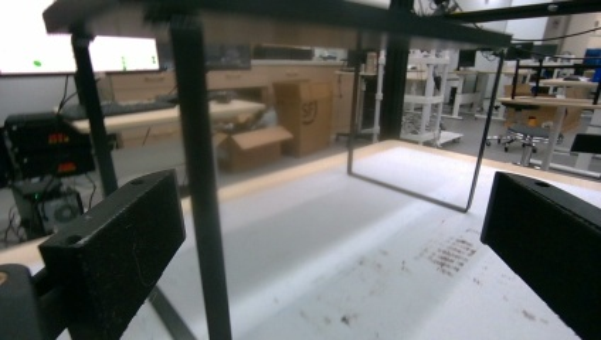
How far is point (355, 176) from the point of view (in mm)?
519

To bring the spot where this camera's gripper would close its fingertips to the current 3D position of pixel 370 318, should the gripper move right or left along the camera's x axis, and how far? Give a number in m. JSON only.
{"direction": "right", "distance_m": 0.044}

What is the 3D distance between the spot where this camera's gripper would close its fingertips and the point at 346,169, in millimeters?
451

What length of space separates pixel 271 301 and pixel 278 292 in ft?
0.036

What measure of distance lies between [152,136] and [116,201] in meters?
2.337

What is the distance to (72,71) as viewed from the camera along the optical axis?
1.251 metres

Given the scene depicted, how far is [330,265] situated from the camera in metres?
0.295

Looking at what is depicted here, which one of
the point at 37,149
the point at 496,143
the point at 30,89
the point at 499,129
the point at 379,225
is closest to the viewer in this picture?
the point at 379,225

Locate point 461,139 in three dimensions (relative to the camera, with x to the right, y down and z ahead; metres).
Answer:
(1.843, -0.344, 3.479)

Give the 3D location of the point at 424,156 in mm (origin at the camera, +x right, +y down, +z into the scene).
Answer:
(260, -27, 636)

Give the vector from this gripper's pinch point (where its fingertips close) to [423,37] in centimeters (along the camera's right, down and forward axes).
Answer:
(7.7, -10.1, 10.5)

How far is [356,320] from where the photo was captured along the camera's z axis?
0.763ft

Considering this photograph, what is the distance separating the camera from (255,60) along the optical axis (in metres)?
2.775

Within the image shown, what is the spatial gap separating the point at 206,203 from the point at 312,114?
2.786 metres

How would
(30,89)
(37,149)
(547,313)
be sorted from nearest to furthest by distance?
(547,313), (37,149), (30,89)

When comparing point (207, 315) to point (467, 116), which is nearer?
point (207, 315)

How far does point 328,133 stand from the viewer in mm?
3151

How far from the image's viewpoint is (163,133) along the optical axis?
220.7 centimetres

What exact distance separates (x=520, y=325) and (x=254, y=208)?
0.292 metres

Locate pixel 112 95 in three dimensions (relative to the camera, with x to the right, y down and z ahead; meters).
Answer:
(-1.290, -0.512, 2.106)

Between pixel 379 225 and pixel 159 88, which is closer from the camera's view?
pixel 379 225

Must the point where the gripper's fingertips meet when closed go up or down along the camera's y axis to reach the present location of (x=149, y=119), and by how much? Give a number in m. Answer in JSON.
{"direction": "up", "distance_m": 0.196}

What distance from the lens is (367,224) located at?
369 mm

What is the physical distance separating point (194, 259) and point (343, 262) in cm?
14.5

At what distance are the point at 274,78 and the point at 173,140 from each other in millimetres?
1419

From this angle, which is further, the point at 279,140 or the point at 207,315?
the point at 279,140

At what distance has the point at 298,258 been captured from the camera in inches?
11.94
